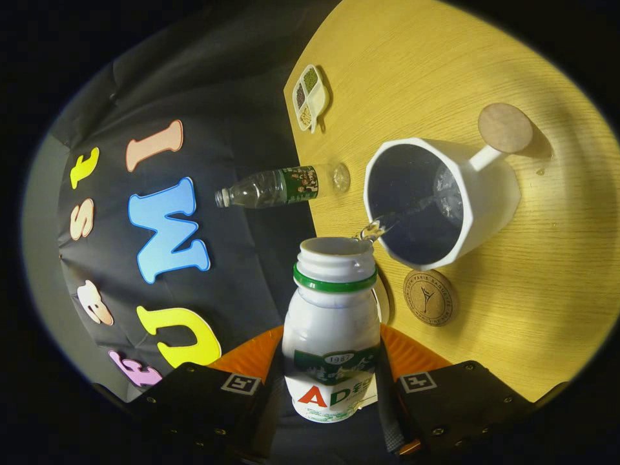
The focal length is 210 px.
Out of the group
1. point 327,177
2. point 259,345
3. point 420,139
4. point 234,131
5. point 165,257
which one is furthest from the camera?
point 234,131

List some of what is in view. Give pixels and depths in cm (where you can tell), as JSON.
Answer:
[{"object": "white cup", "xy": [444, 200]}, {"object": "wooden table", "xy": [547, 270]}, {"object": "thin clear stream", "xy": [389, 223]}, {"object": "small white divided dish", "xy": [309, 96], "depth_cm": 36.7}, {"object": "round wooden disc", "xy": [505, 128]}, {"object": "clear plastic bottle", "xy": [282, 187]}]

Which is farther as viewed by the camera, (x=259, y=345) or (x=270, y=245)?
(x=270, y=245)

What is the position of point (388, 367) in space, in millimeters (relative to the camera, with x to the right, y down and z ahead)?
(36, 74, 76)

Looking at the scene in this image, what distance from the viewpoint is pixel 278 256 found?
66.4 centimetres

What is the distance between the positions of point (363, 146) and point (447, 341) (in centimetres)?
35.7

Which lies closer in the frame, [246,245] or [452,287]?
[452,287]

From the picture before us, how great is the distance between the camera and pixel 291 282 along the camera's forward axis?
661 millimetres

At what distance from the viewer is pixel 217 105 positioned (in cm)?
67.2

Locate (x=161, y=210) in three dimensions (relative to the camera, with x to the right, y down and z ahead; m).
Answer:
(-0.529, -0.093, 0.614)

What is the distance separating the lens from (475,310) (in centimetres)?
17.0

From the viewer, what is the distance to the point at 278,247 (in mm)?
667

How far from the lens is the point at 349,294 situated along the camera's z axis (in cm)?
9.0

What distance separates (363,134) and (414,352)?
30.8 centimetres

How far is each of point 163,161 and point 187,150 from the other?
113mm

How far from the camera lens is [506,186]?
89 mm

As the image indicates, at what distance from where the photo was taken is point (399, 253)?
0.112 m

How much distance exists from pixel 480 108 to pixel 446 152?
0.397ft
